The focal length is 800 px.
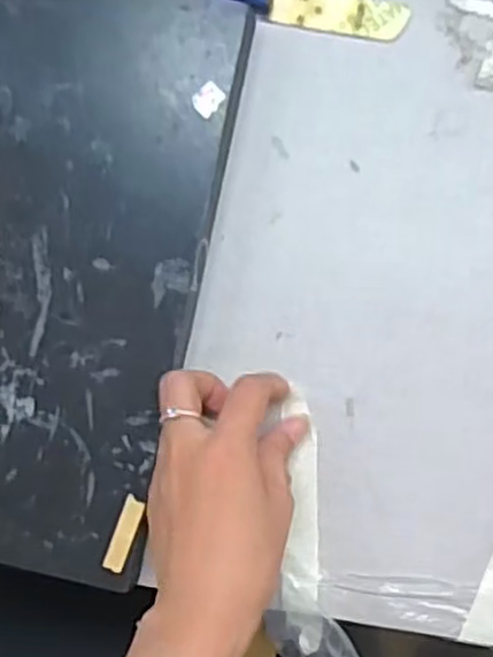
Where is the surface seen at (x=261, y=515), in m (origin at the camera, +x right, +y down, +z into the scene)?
(0.007, 0.088, 0.371)

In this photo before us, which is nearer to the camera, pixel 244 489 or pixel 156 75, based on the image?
pixel 244 489

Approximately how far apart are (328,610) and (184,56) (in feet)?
0.959

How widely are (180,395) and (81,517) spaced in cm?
9.1

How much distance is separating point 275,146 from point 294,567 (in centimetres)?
22.4

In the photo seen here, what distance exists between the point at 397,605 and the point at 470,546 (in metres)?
0.053

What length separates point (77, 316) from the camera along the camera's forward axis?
1.414ft

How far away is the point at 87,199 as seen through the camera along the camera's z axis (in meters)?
0.432

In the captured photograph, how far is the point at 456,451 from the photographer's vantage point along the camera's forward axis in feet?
1.389

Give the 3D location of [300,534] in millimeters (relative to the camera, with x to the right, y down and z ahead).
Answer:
(29, 113, 429)

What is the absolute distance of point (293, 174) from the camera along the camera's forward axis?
441mm

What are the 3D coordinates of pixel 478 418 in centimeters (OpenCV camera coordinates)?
(12.5, 4.8, 42.2)

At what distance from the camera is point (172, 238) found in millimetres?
426

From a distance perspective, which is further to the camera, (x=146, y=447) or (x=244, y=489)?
(x=146, y=447)

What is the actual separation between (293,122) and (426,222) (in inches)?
3.40

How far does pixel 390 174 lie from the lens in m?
0.433

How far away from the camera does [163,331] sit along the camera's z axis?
16.68 inches

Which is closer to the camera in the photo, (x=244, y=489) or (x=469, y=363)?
(x=244, y=489)

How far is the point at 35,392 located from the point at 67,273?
0.207 ft

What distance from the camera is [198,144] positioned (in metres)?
0.425

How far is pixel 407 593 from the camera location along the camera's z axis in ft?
1.374
